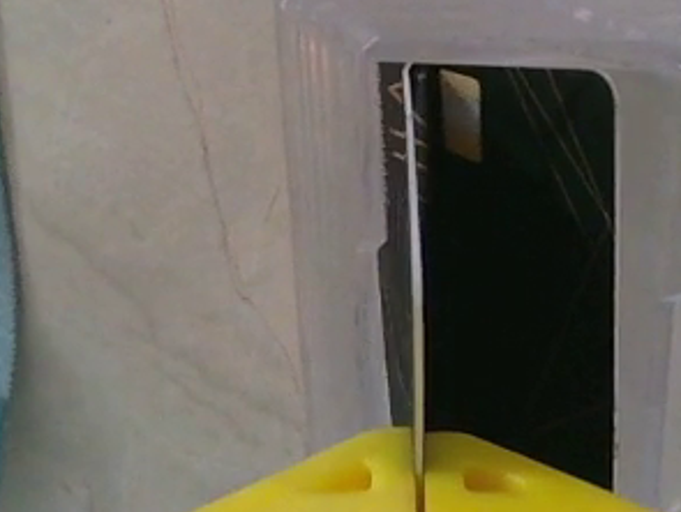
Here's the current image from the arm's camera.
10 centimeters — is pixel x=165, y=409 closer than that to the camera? No
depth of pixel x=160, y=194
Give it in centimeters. Roughly 15.5 centimeters
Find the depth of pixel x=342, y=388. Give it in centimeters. Roughly 16.8 centimeters
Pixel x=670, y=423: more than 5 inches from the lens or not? Yes
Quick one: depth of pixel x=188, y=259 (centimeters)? Roughly 16.0 centimeters
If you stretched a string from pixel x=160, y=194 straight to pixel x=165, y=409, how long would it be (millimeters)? Roughly 43 millimeters
